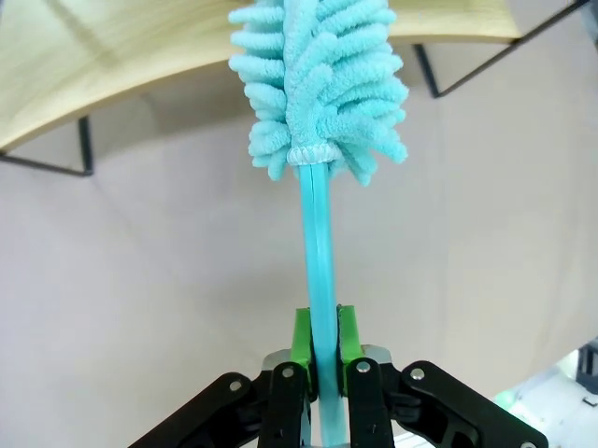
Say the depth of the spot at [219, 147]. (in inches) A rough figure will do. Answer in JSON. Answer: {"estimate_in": 13}
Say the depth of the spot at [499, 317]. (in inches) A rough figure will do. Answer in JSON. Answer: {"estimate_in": 15}
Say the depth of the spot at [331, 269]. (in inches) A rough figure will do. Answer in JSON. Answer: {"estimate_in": 5}
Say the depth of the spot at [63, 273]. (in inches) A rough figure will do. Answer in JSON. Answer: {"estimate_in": 13}
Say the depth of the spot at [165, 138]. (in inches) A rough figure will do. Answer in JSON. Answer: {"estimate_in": 13}
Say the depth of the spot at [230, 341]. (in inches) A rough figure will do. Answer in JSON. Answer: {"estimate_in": 13}
